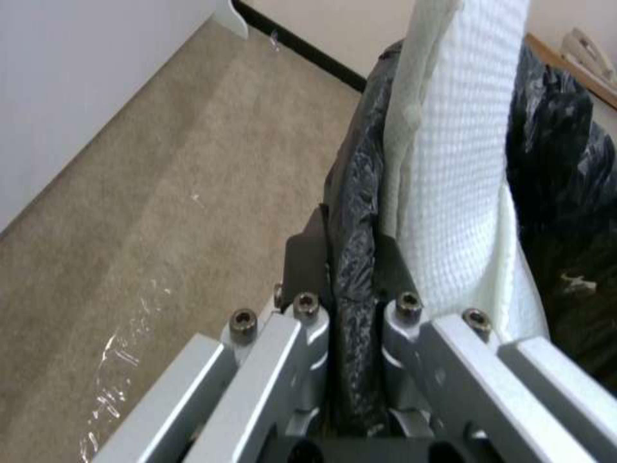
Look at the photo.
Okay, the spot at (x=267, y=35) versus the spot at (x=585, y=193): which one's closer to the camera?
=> The spot at (x=585, y=193)
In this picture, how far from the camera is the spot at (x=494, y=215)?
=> ~16.1 centimetres
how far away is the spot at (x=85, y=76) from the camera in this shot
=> ~53.3 centimetres
